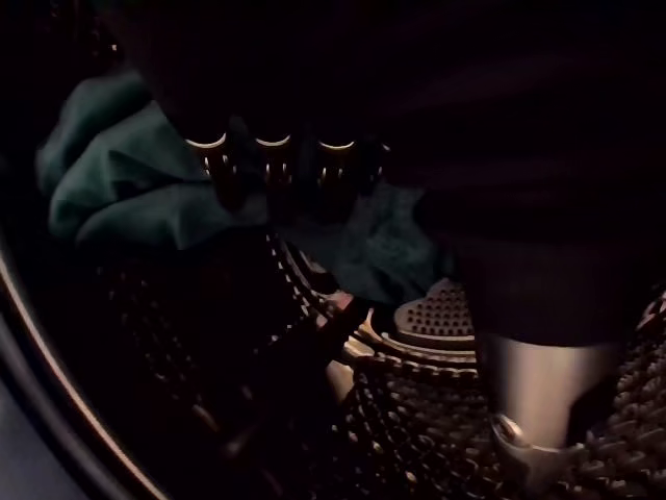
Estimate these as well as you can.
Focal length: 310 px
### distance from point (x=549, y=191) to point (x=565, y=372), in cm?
Point (x=549, y=191) and point (x=565, y=372) are 5.5 cm apart.

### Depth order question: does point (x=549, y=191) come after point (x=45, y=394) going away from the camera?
No.

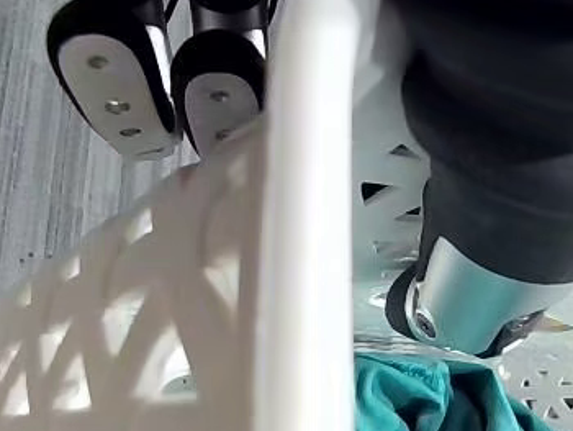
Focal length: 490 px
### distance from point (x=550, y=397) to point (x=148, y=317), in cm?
Point (x=550, y=397) and point (x=148, y=317) are 24.1 cm apart.

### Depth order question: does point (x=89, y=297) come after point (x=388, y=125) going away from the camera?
Yes.

